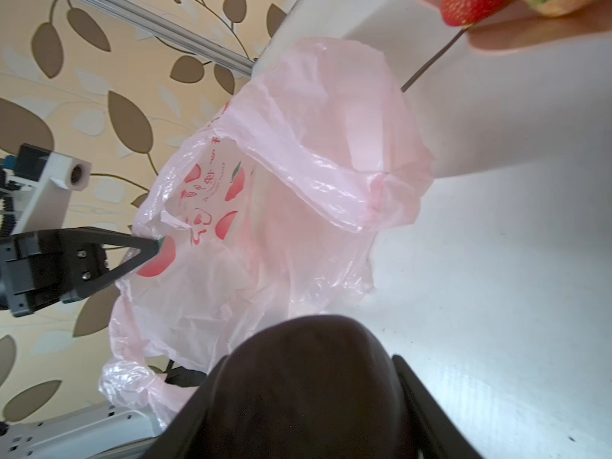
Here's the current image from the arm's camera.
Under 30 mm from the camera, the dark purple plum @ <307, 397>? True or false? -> False
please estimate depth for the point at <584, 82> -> 5.7 in
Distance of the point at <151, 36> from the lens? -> 27.1 in
